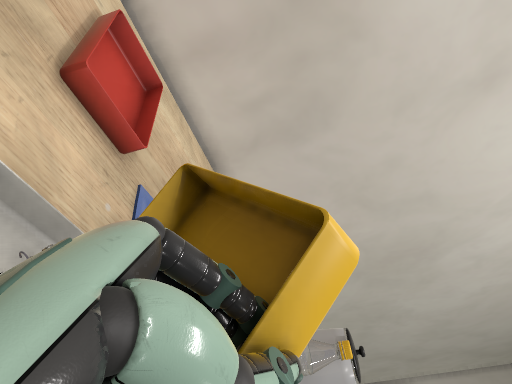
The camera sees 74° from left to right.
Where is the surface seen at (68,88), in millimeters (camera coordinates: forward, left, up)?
(358, 199, 110)

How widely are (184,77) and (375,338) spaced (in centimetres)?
163.7

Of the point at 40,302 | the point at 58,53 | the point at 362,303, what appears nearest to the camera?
the point at 40,302

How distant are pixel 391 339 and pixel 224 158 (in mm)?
1493

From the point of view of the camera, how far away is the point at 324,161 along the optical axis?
0.827 meters

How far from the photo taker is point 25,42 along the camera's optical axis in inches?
12.35

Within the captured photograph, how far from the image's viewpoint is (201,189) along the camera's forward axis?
27.9 centimetres

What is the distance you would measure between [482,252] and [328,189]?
0.693 meters

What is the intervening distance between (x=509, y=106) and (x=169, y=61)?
0.728 m

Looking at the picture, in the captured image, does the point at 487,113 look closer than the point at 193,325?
No

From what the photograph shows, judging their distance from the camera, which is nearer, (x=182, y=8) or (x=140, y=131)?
(x=140, y=131)

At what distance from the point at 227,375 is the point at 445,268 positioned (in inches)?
54.27

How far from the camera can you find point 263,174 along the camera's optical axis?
0.848 meters

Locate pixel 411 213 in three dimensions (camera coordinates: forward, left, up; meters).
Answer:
(0.995, -0.460, -0.064)

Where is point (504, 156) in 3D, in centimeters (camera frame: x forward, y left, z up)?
(84.8, -62.6, 8.9)

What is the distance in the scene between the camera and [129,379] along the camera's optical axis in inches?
2.74

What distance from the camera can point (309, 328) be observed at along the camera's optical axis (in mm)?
145

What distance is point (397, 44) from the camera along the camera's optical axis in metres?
0.626

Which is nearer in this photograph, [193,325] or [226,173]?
[193,325]

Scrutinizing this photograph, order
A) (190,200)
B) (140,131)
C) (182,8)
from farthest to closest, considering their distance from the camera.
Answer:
(182,8) → (140,131) → (190,200)

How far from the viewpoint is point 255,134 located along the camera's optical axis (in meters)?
0.757

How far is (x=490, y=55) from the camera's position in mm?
651

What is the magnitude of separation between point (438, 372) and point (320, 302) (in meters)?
2.690
